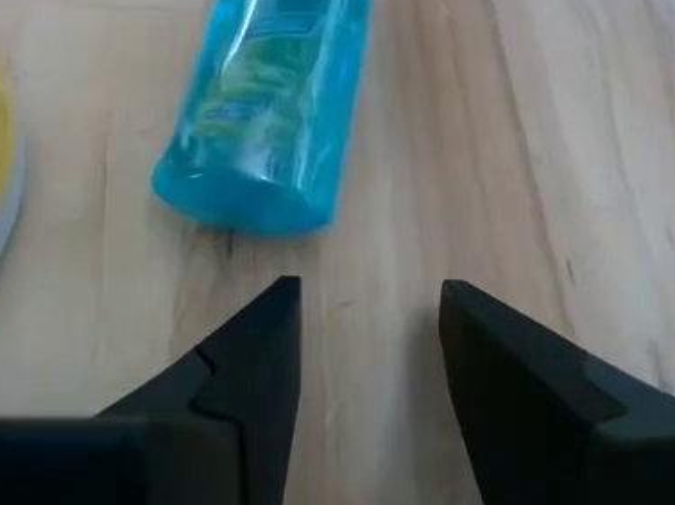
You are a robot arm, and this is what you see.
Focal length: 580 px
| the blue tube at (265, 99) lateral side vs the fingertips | Left |
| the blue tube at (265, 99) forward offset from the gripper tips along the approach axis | 1.4 cm |
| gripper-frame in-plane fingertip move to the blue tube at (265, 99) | Left 2.0 cm, up 3.5 cm |
